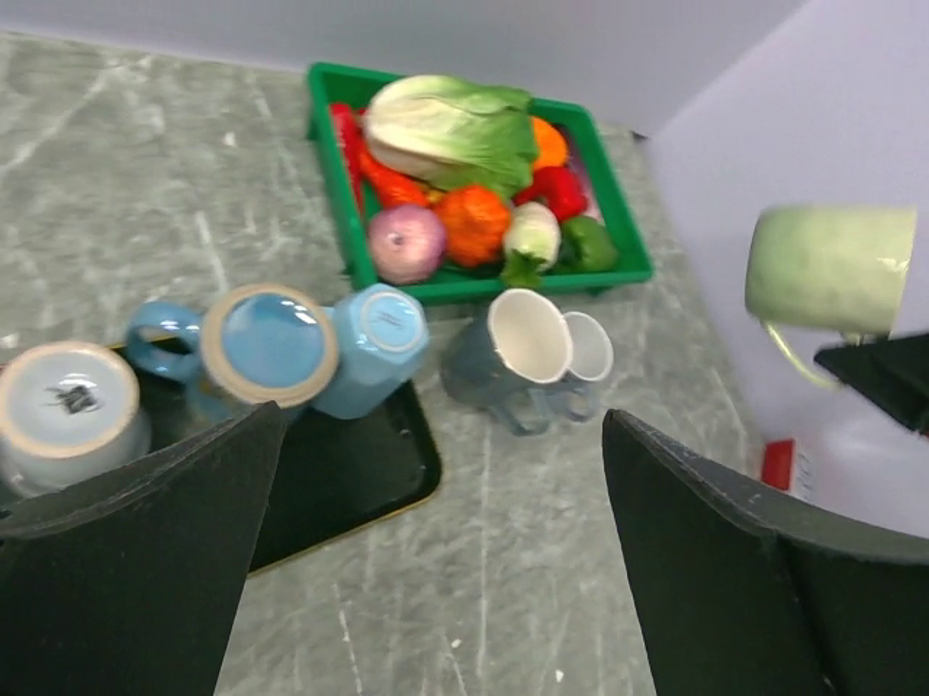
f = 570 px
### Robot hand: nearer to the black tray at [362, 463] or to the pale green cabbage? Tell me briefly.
The black tray, it's closer.

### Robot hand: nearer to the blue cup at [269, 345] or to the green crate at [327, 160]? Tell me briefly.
The blue cup, it's closer.

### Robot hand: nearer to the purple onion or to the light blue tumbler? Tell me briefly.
The light blue tumbler, it's closer.

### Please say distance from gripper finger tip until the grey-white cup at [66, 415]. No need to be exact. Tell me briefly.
26 cm.

